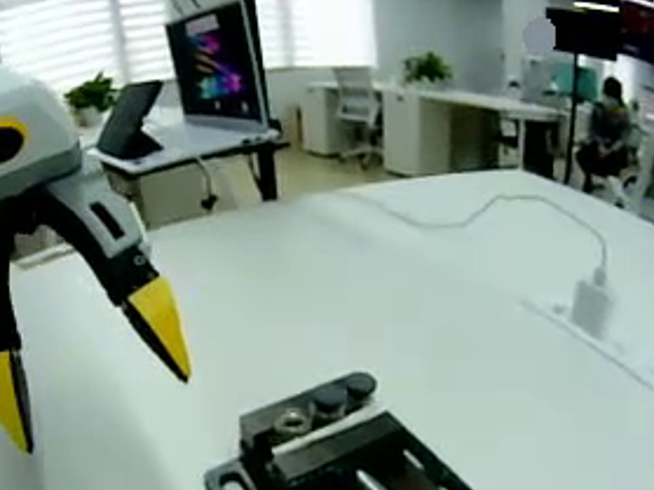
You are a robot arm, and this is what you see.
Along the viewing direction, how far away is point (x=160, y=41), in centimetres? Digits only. 420.9
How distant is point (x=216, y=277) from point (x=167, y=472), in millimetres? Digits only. 298
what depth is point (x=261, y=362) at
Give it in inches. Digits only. 15.8
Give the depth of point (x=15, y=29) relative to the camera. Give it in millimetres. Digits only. 3429
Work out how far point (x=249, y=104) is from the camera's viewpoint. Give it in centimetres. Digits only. 83.4
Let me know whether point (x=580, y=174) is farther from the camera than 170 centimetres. Yes.
